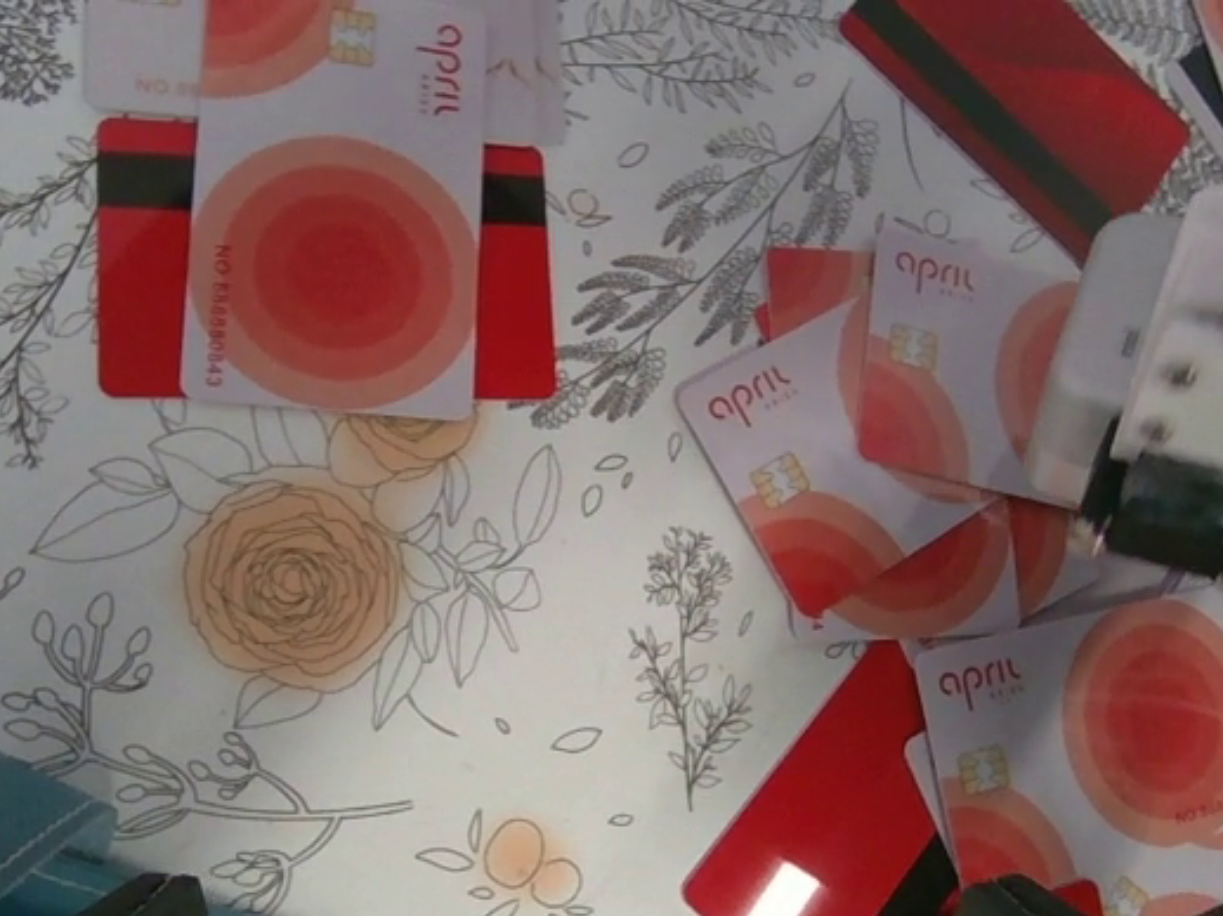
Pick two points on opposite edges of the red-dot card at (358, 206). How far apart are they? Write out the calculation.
True size: about 5.4 cm
Opposite edges: (193, 198), (479, 212)
Size in pixels = sqrt((479 - 193)^2 + (212 - 198)^2) = 286 px
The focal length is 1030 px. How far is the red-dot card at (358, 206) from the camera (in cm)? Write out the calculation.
Depth = focal length * true size / size in pixels = 1030 * 5.4 / 286 = 19.4 cm
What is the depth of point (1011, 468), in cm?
22.6
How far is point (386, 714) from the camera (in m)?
0.189
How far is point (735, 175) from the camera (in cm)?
22.1
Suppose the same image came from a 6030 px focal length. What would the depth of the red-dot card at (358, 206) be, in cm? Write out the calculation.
Depth = focal length * true size / size in pixels = 6030 * 5.4 / 286 = 113.9 cm
